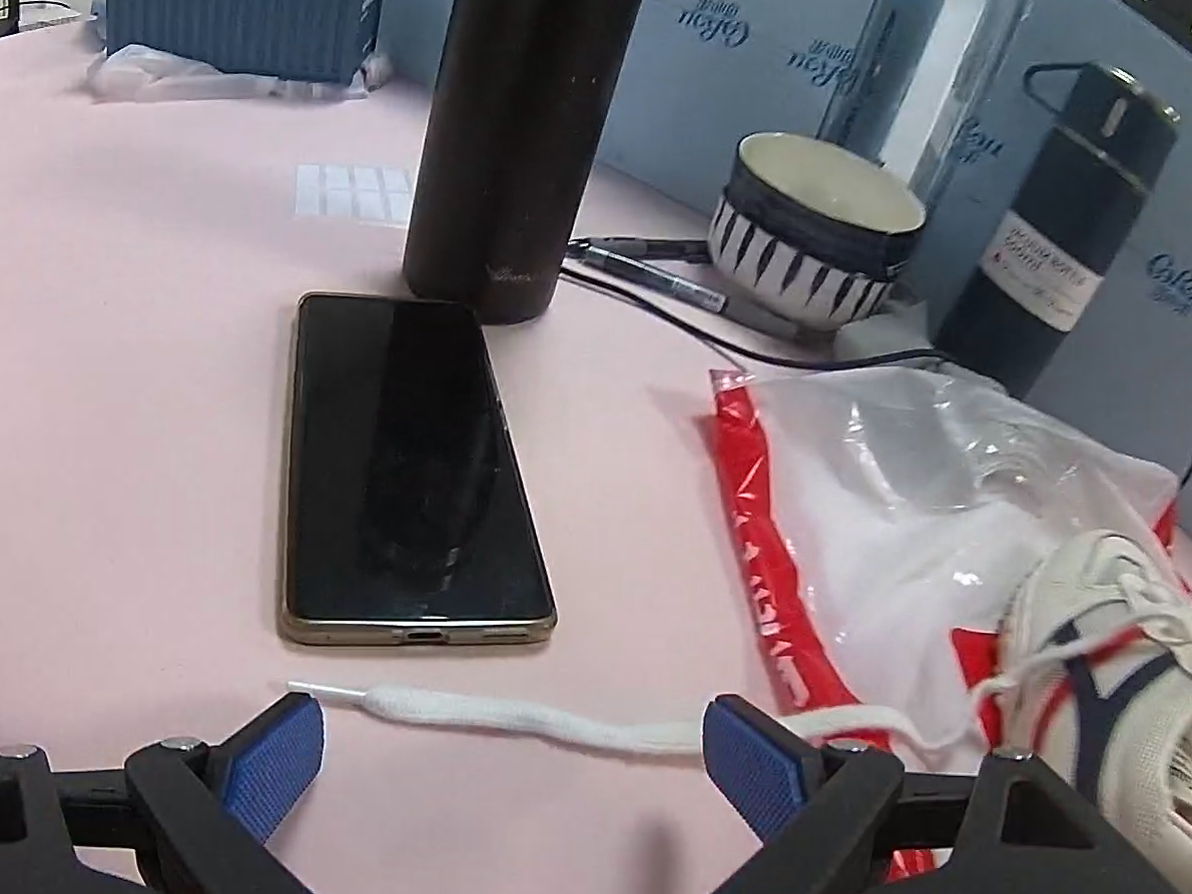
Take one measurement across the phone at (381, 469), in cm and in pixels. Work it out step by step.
Real size ≈ 7.4 cm
Edges: (284, 469), (519, 469)
Apparent size = 519 − 284 = 235 px
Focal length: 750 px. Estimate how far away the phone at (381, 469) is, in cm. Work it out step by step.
Depth = focal length × real size ÷ apparent size = 750 × 7.4 ÷ 235 = 23.6 cm
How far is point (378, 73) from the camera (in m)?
0.558
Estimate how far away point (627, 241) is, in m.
0.397
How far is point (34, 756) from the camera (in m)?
0.088
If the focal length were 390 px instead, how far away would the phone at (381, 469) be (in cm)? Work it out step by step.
Depth = focal length × real size ÷ apparent size = 390 × 7.4 ÷ 235 = 12.3 cm
